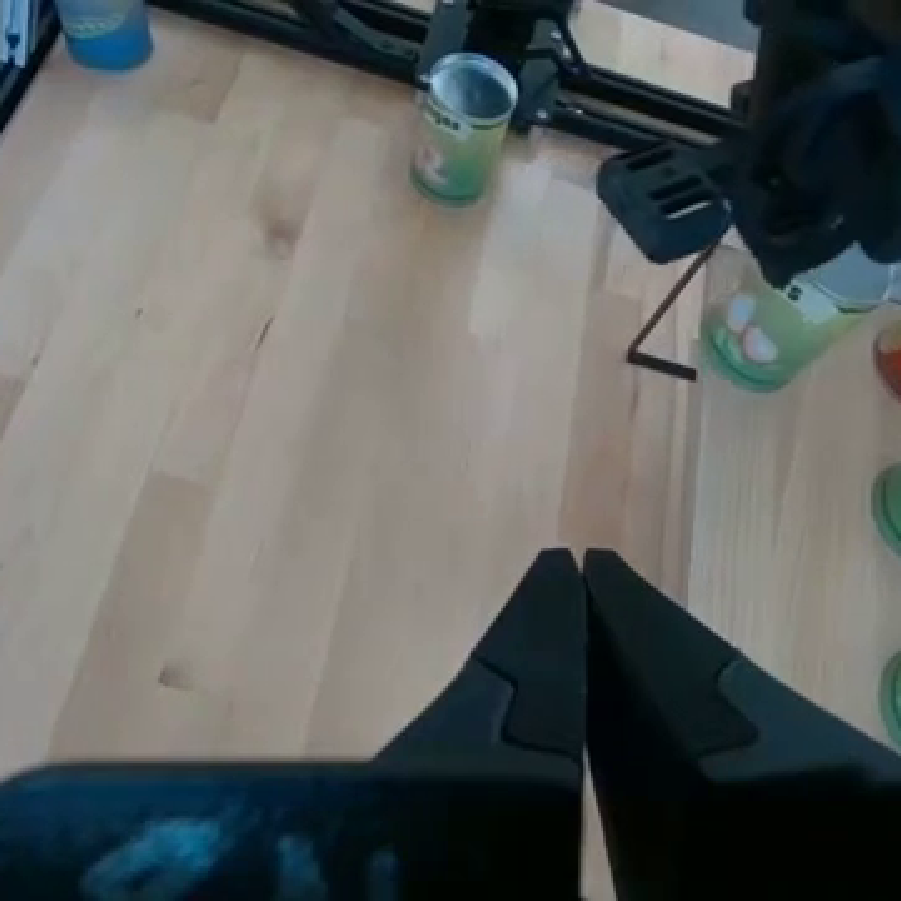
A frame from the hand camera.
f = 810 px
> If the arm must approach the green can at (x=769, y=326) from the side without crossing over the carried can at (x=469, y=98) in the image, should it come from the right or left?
Right
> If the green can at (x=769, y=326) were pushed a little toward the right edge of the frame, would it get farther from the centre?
Yes
